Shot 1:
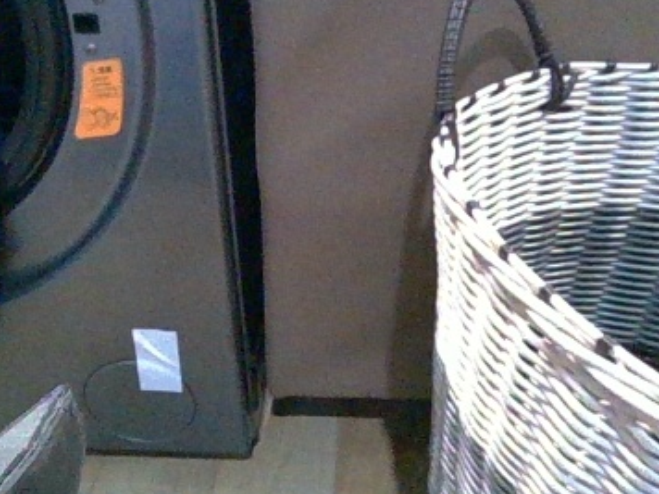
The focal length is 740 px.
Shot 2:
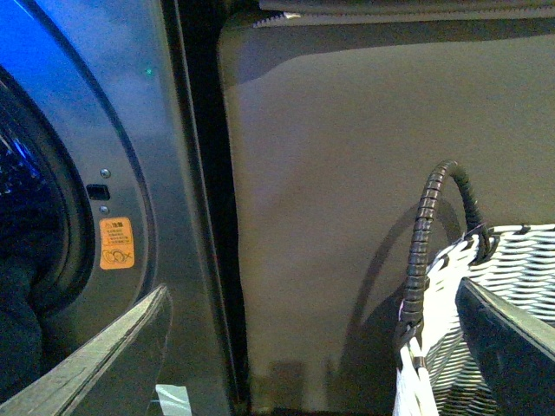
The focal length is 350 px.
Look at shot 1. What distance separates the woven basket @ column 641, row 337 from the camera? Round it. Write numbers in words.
Twenty-seven inches.

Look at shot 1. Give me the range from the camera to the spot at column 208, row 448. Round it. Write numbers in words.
Thirty inches.

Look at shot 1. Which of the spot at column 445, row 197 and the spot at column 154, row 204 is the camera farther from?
The spot at column 154, row 204.

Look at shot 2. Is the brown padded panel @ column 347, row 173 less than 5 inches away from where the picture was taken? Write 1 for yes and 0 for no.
0

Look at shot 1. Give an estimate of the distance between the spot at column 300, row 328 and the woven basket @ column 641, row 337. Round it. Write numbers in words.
Twelve inches.

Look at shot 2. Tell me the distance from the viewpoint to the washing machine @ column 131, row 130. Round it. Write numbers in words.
Eleven inches.

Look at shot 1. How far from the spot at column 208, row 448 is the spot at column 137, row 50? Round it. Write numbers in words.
Sixteen inches.

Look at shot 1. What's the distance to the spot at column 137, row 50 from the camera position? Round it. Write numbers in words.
Twenty-one inches.

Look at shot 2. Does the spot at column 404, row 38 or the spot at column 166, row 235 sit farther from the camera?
The spot at column 166, row 235.

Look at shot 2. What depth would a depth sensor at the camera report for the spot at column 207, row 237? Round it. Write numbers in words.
Thirteen inches.

